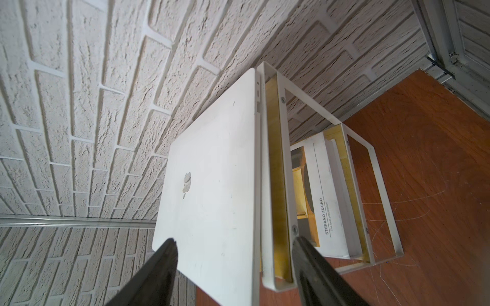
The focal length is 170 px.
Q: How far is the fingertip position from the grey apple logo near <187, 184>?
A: Measured at the fingertips, my distance to the grey apple logo near <187, 184> is 7.6 in.
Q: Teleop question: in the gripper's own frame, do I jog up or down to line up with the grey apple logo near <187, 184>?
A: For pointing at the grey apple logo near <187, 184>, the required vertical shift in the gripper frame is down.
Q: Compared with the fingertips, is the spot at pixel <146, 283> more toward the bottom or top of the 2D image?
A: The spot at pixel <146, 283> is closer to the bottom edge than the fingertips.
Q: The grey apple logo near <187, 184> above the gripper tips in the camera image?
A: Yes.
